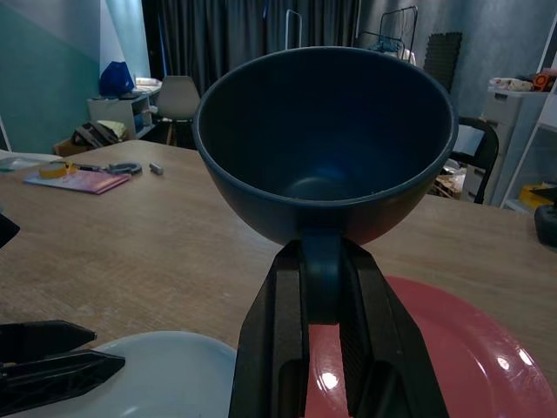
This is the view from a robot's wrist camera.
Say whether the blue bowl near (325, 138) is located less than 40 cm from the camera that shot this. Yes
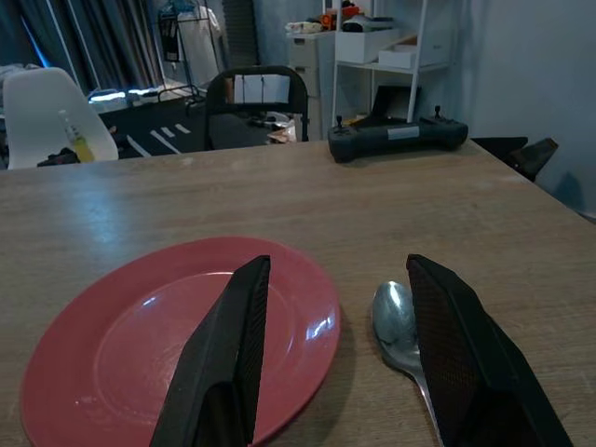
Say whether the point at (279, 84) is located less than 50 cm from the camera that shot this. No
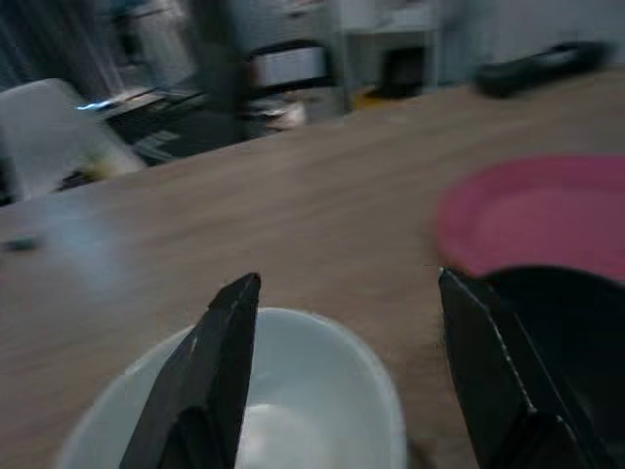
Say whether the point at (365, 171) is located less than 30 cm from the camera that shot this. No
